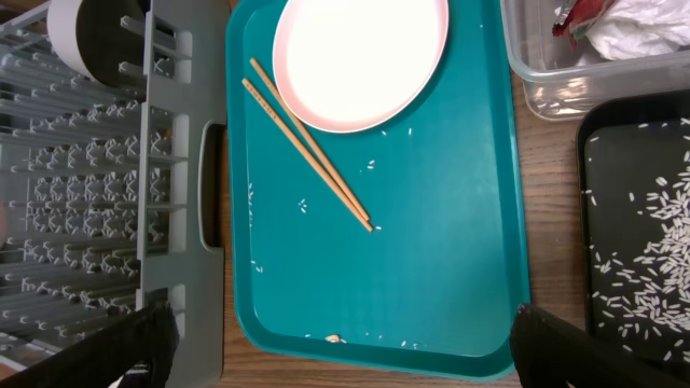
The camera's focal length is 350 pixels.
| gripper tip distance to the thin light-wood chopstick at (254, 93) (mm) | 366 |
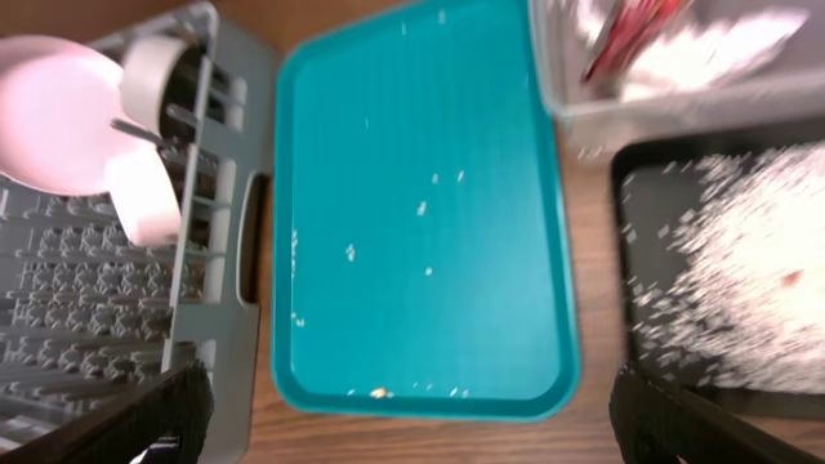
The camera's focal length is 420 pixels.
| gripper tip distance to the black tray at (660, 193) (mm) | 313 |
